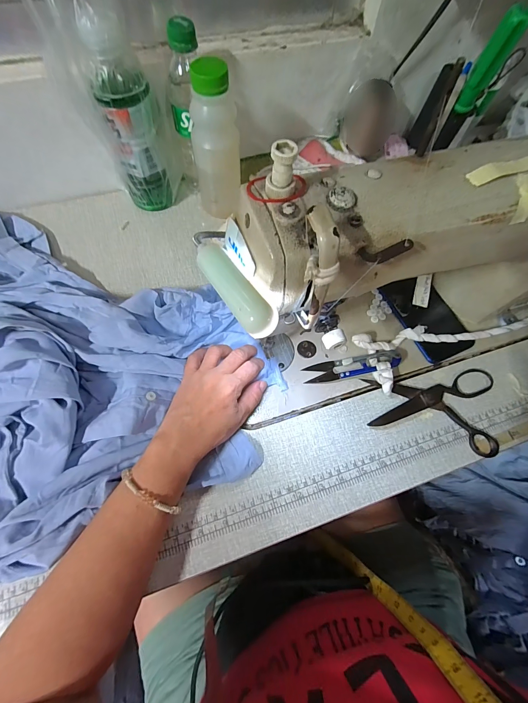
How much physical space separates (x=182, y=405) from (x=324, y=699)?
0.26 m

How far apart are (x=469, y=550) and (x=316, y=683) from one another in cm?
37.1

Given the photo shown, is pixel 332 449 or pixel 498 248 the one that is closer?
pixel 498 248

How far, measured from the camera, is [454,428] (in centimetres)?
36.4

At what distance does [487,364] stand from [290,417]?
0.888 ft

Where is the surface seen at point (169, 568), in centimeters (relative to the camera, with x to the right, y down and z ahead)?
(-9.1, 21.0, 29.5)

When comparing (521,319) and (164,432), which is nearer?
(164,432)

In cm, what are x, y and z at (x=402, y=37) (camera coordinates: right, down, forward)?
(19.6, -44.5, 43.4)

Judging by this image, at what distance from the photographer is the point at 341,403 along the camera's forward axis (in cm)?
37.0

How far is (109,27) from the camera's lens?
0.976ft

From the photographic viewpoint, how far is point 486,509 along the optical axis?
46.3 cm

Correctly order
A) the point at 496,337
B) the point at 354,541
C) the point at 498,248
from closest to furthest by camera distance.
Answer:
the point at 498,248, the point at 496,337, the point at 354,541

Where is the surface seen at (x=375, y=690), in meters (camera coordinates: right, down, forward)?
(0.083, 0.252, 0.227)

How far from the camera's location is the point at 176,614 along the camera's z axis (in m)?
0.43

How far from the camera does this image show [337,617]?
0.31 meters

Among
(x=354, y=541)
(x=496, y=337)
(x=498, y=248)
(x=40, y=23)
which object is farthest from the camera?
(x=354, y=541)

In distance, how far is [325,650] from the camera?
0.923 ft

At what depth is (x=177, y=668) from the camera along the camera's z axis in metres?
0.39

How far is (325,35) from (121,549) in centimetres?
65.2

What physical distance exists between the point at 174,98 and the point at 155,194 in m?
0.12

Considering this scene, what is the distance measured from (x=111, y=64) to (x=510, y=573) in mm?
791

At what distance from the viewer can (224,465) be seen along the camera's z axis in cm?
32.6
